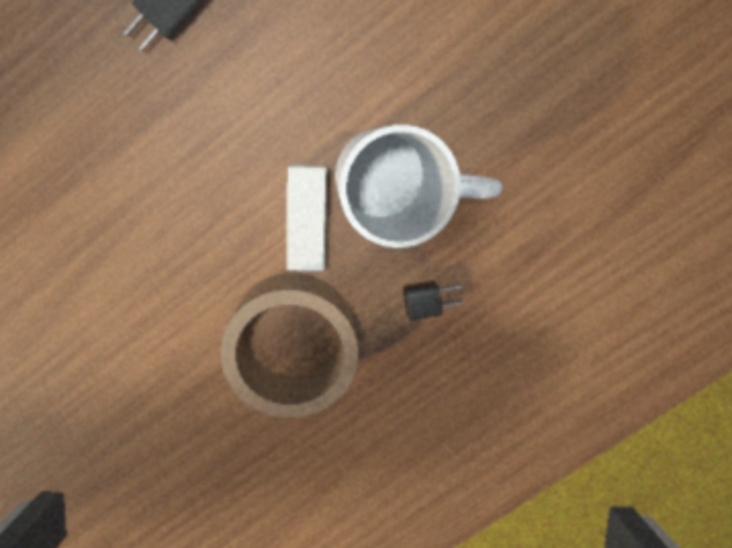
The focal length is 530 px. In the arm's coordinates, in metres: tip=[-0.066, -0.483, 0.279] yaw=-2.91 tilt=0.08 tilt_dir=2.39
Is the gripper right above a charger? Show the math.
Charger: pixel (426, 299)
Where the gripper would land: (326, 240)
Gap right in the picture ≈ 0.075 m
Gap up in the picture ≈ -0.038 m
Picture right, in the arm's axes = (cos(yaw), sin(yaw)) = (cos(-2.91), sin(-2.91)) = (-0.973, -0.230)
Picture up, in the arm's axes = (-sin(yaw), cos(yaw)) = (0.230, -0.973)
Move = gap right · picture right + gap up · picture up = 0.075 · (-0.973, -0.230) + (-0.038) · (0.230, -0.973) = (-0.082, 0.020) m
Goal = tip + move = (-0.066, -0.483) + (-0.082, 0.020) = (-0.148, -0.463) m
Distance to move = √((-0.082)² + 0.020²) = 0.084 m
Lined up (within 0.02 m)? 0.084 ≥ 0.02, so no
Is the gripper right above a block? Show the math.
Block: pixel (305, 217)
Where the gripper would land: (326, 240)
Gap right in the picture ≈ -0.015 m
Gap up in the picture ≈ 0.021 m
Picture right, in the arm's axes = (cos(yaw), sin(yaw)) = (cos(-2.91), sin(-2.91)) = (-0.973, -0.230)
Picture up, in the arm's axes = (-sin(yaw), cos(yaw)) = (0.230, -0.973)
Move = gap right · picture right + gap up · picture up = -0.015 · (-0.973, -0.230) + 0.021 · (0.230, -0.973) = (0.019, -0.017) m
Goal = tip + move = (-0.066, -0.483) + (0.019, -0.017) = (-0.047, -0.500) m
Distance to move = √(0.019² + (-0.017)²) = 0.025 m
Lined up (within 0.02 m)? 0.025 ≥ 0.02, so no
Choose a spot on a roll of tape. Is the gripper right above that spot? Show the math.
Roll of tape: pixel (277, 385)
Where the gripper would land: (326, 240)
Gap right in the picture ≈ -0.035 m
Gap up in the picture ≈ -0.110 m
Picture right, in the arm's axes = (cos(yaw), sin(yaw)) = (cos(-2.91), sin(-2.91)) = (-0.973, -0.230)
Picture up, in the arm's axes = (-sin(yaw), cos(yaw)) = (0.230, -0.973)
Move = gap right · picture right + gap up · picture up = -0.035 · (-0.973, -0.230) + (-0.110) · (0.230, -0.973) = (0.009, 0.115) m
Goal = tip + move = (-0.066, -0.483) + (0.009, 0.115) = (-0.057, -0.368) m
Distance to move = √(0.009² + 0.115²) = 0.115 m
Lined up (within 0.02 m)? 0.115 ≥ 0.02, so no
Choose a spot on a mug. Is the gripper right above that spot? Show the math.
Mug: pixel (403, 183)
Where the gripper would land: (326, 240)
Gap right in the picture ≈ 0.056 m
Gap up in the picture ≈ 0.044 m
Picture right, in the arm's axes = (cos(yaw), sin(yaw)) = (cos(-2.91), sin(-2.91)) = (-0.973, -0.230)
Picture up, in the arm's axes = (-sin(yaw), cos(yaw)) = (0.230, -0.973)
Move = gap right · picture right + gap up · picture up = 0.056 · (-0.973, -0.230) + 0.044 · (0.230, -0.973) = (-0.044, -0.056) m
Goal = tip + move = (-0.066, -0.483) + (-0.044, -0.056) = (-0.110, -0.539) m
Distance to move = √((-0.044)² + (-0.056)²) = 0.071 m
Lined up (within 0.02 m)? 0.071 ≥ 0.02, so no
